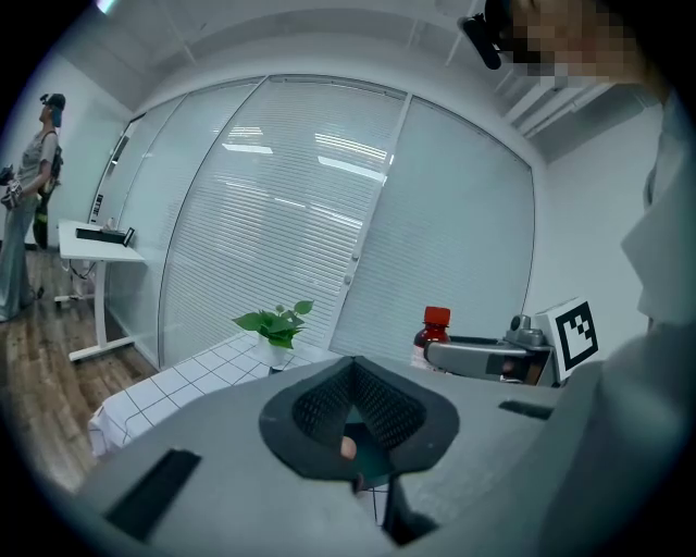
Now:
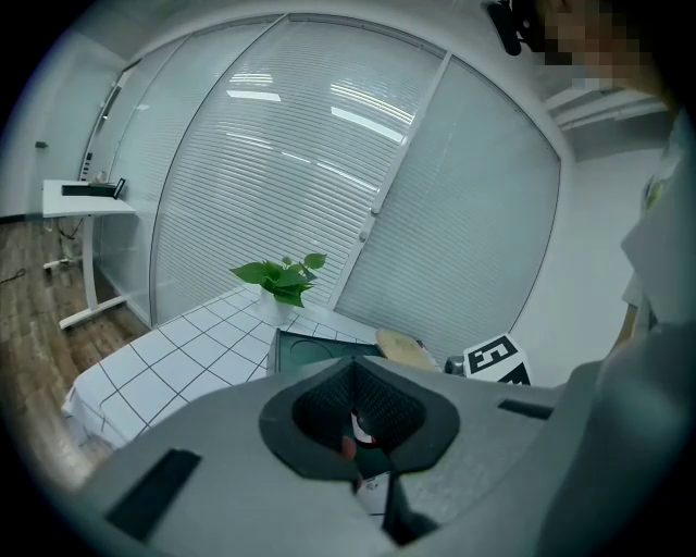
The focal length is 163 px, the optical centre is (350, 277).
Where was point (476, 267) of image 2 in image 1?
[461, 291]
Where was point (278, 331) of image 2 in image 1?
[274, 370]
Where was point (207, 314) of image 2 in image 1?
[213, 357]
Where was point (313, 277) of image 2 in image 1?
[301, 322]
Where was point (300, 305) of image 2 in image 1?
[292, 347]
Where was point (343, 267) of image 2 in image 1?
[335, 304]
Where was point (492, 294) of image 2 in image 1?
[483, 314]
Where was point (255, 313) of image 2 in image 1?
[254, 356]
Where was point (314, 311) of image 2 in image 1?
[309, 351]
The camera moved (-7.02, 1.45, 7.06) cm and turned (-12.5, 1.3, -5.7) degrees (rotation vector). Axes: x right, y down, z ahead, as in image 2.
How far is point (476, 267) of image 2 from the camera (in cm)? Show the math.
Same point in image 1: (461, 291)
Lens distortion: too large to triangulate
Depth by eye ≈ 68.3 cm
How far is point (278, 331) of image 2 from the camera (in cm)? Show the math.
Same point in image 1: (274, 370)
Lens distortion: too large to triangulate
Depth by eye ≈ 28.8 cm
